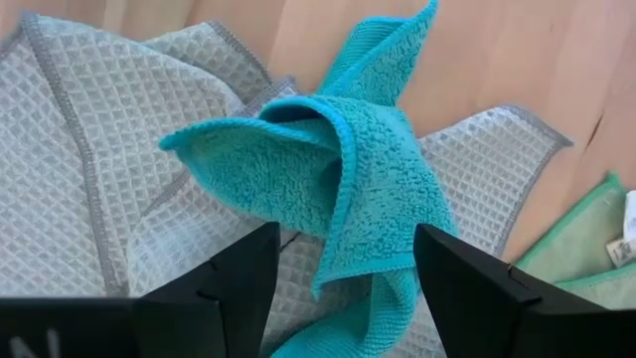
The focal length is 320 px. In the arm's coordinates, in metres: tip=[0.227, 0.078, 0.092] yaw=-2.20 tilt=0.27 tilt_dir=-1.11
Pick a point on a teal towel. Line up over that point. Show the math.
Teal towel: at (368, 195)
Where the gripper would land: (340, 225)
Offset right in the picture ~ 0.012 m
Offset up in the picture ~ 0.011 m
Picture right, in the arm's axes = (cos(yaw), sin(yaw)) = (cos(-2.20), sin(-2.20)) = (-0.589, -0.808)
Picture up, in the arm's axes = (-sin(yaw), cos(yaw)) = (0.808, -0.589)
Move = offset right * picture right + offset up * picture up = 0.012 * (-0.589, -0.808) + 0.011 * (0.808, -0.589) = (0.002, -0.016) m
Target = tip + move = (0.227, 0.078) + (0.002, -0.016) = (0.229, 0.062) m
Distance to move = sqrt(0.002**2 + (-0.016)**2) = 0.016 m
Lined up before moving (within 0.02 m)? 0.016 < 0.02, so yes
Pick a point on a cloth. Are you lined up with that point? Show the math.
Cloth: at (568, 260)
Where the gripper would land: (340, 225)
Offset right in the picture ~ 0.196 m
Offset up in the picture ~ -0.057 m
Picture right, in the arm's axes = (cos(yaw), sin(yaw)) = (cos(-2.20), sin(-2.20)) = (-0.589, -0.808)
Picture up, in the arm's axes = (-sin(yaw), cos(yaw)) = (0.808, -0.589)
Move = offset right * picture right + offset up * picture up = 0.196 * (-0.589, -0.808) + (-0.057) * (0.808, -0.589) = (-0.162, -0.125) m
Target = tip + move = (0.227, 0.078) + (-0.162, -0.125) = (0.065, -0.047) m
Distance to move = sqrt((-0.162)**2 + (-0.125)**2) = 0.205 m
Lined up (within 0.02 m)? 0.205 >= 0.02, so no
